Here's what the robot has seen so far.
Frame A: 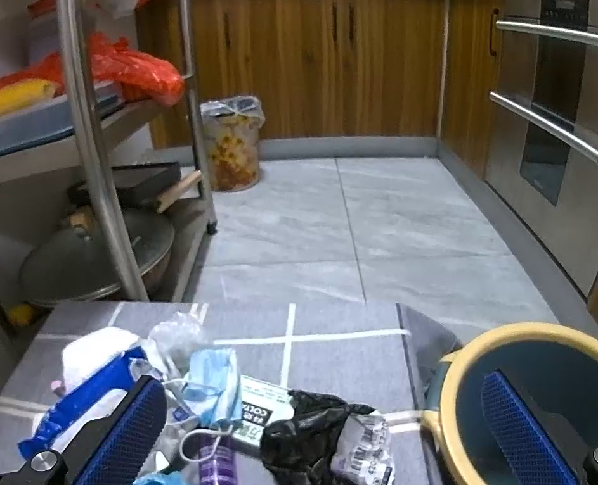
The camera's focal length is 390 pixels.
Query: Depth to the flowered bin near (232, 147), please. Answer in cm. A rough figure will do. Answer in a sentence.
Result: The z-distance from the camera to the flowered bin near (232, 147) is 130cm.
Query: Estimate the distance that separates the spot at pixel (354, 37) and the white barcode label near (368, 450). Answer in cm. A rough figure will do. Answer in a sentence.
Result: The spot at pixel (354, 37) and the white barcode label near (368, 450) sit about 145cm from each other.
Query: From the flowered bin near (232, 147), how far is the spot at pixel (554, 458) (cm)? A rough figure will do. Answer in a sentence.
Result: The real-world distance between the flowered bin near (232, 147) and the spot at pixel (554, 458) is approximately 133cm.
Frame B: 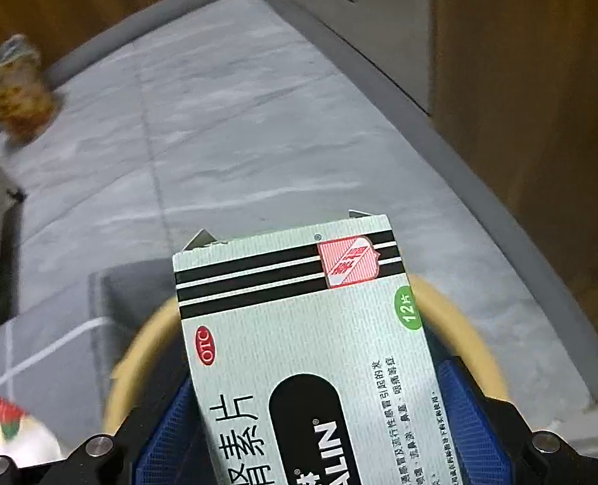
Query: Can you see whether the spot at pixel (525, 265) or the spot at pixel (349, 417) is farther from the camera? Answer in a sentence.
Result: Given the spot at pixel (525, 265) and the spot at pixel (349, 417), the farther one from the lens is the spot at pixel (525, 265).
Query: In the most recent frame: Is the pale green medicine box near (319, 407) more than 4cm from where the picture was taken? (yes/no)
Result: Yes
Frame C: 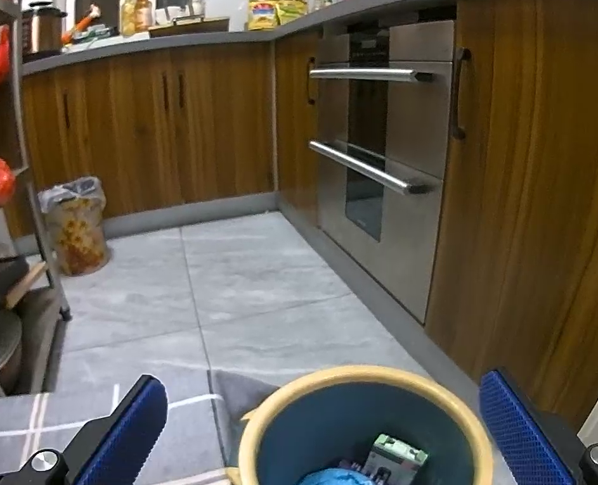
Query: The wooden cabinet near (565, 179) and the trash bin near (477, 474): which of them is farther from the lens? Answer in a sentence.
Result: Of the wooden cabinet near (565, 179) and the trash bin near (477, 474), the one sitting further away is the wooden cabinet.
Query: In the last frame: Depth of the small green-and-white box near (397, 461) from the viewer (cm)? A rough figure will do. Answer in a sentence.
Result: From the lens, the small green-and-white box near (397, 461) is about 44cm away.
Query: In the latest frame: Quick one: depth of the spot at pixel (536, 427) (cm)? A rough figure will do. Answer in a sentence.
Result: Measured from the camera, the spot at pixel (536, 427) is 7cm away.
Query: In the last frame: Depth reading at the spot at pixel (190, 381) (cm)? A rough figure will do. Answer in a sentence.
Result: From where the picture was taken, the spot at pixel (190, 381) is about 49cm away.
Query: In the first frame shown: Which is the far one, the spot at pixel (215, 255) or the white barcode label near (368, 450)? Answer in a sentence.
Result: Between the spot at pixel (215, 255) and the white barcode label near (368, 450), the one lying at greater depth is the spot at pixel (215, 255).
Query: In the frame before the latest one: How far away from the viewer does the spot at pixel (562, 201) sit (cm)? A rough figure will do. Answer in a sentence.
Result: The spot at pixel (562, 201) is at a depth of 32cm.
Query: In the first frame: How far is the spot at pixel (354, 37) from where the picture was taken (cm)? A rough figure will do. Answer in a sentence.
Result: Measured from the camera, the spot at pixel (354, 37) is 135cm away.
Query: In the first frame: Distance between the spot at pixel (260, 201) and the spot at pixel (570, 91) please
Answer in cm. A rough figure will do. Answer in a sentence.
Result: As the crow flies, the spot at pixel (260, 201) to the spot at pixel (570, 91) is 99cm.
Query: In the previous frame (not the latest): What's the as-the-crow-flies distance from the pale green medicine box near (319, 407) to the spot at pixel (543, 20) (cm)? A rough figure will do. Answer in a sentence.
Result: The estimated distance from the spot at pixel (543, 20) to the pale green medicine box near (319, 407) is 32cm.
